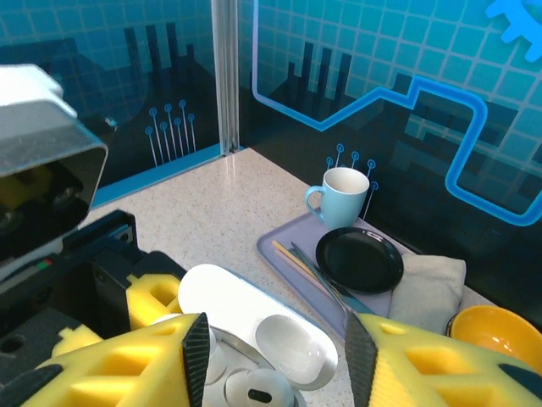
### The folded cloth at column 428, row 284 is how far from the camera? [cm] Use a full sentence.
Measured from the camera, the folded cloth at column 428, row 284 is 51.9 centimetres away.

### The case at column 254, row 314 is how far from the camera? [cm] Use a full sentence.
Measured from the camera, the case at column 254, row 314 is 11.0 centimetres away.

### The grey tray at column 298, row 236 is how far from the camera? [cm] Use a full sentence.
Measured from the camera, the grey tray at column 298, row 236 is 63.0 centimetres away.

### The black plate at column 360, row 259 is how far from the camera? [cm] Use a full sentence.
Measured from the camera, the black plate at column 360, row 259 is 58.1 centimetres away.

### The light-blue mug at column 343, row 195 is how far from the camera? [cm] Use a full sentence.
Measured from the camera, the light-blue mug at column 343, row 195 is 57.6 centimetres away.

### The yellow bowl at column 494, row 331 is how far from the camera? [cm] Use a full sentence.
Measured from the camera, the yellow bowl at column 494, row 331 is 43.6 centimetres away.

